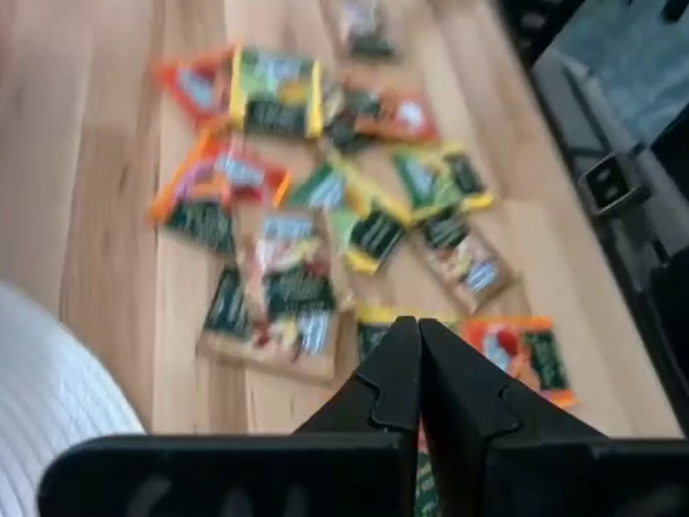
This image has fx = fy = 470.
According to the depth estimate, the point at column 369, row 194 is 0.34 m from the camera.
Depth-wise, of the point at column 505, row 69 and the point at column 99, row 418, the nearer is the point at column 99, row 418.
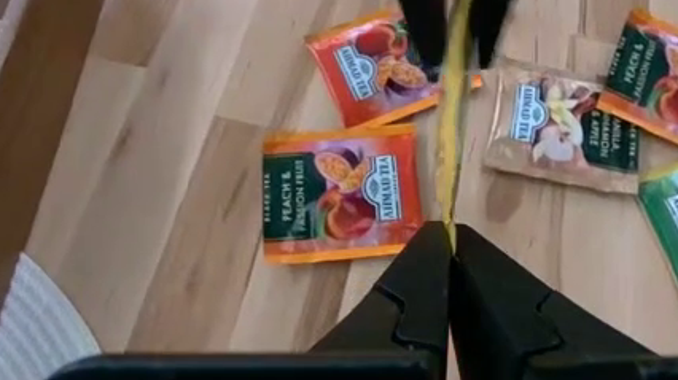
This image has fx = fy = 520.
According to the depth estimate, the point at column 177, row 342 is 0.24 m from the camera.
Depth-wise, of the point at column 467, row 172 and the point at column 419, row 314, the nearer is the point at column 419, row 314.
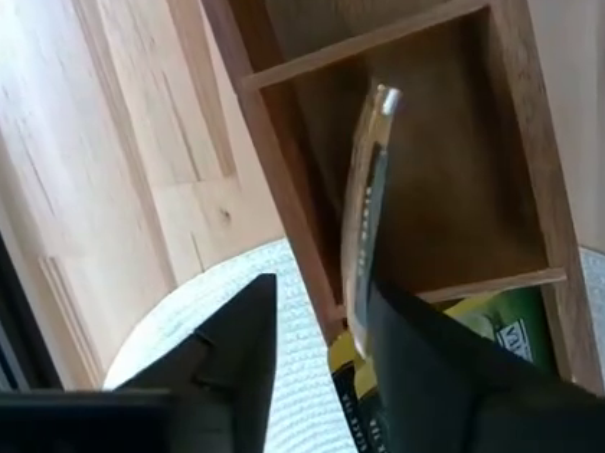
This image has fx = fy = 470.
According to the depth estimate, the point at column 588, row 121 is 0.16 m from the camera.
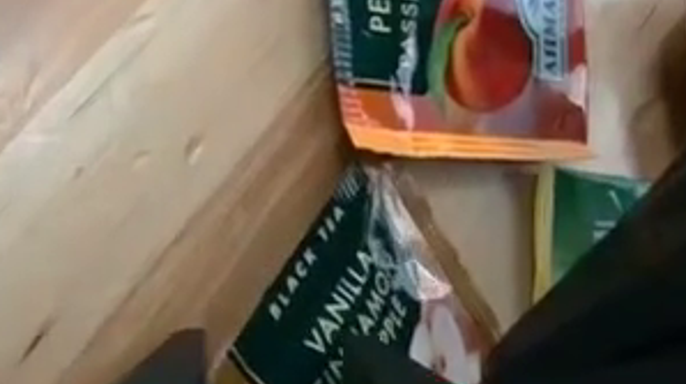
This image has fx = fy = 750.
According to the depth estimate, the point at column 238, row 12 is 0.11 m from the camera.
